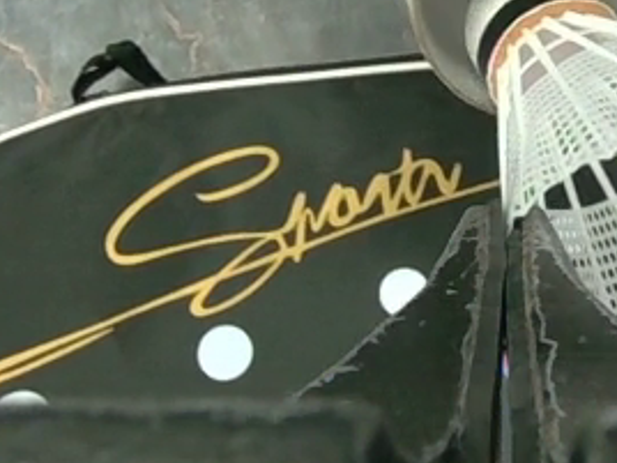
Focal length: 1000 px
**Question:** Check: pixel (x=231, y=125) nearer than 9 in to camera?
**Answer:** Nope

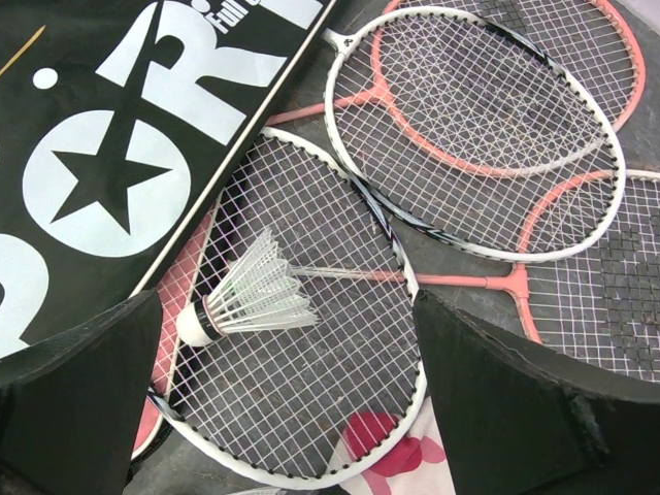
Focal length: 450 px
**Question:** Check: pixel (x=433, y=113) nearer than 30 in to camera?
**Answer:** Yep

